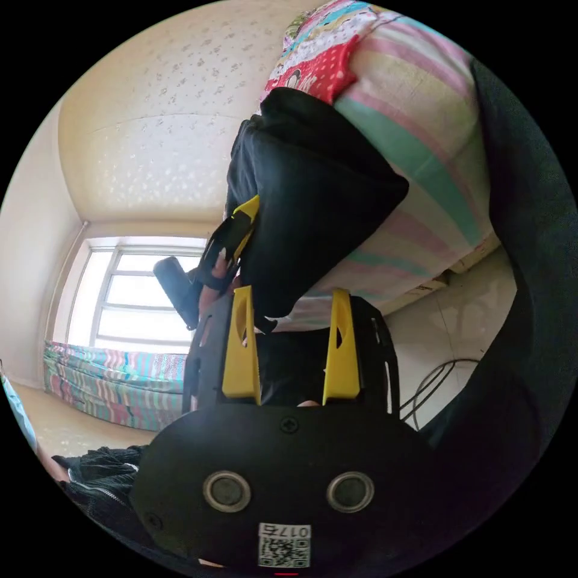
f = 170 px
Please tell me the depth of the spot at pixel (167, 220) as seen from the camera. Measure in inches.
Roughly 70.6 in from the viewpoint.
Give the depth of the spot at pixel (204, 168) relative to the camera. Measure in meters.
Close to 1.335 m.
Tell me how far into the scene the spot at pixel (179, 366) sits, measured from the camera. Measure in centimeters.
Approximately 118.9 cm.
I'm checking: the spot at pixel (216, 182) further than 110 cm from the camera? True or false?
True
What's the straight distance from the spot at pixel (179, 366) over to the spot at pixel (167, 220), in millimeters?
Estimated: 1850 mm.
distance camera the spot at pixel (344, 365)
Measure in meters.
Its depth is about 0.068 m.
